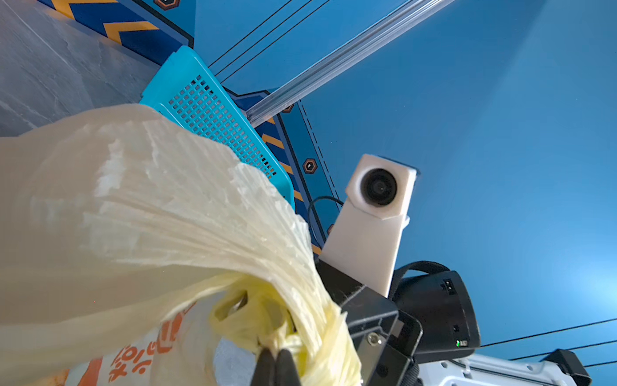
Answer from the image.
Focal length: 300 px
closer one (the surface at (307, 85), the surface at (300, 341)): The surface at (300, 341)
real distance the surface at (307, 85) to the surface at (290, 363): 85.2 centimeters
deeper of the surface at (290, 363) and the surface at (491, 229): The surface at (491, 229)
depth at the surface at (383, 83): 82.7 centimeters
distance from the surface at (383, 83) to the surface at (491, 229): 43.1 centimeters
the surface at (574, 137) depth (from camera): 70.1 centimeters
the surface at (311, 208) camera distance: 88.8 centimeters
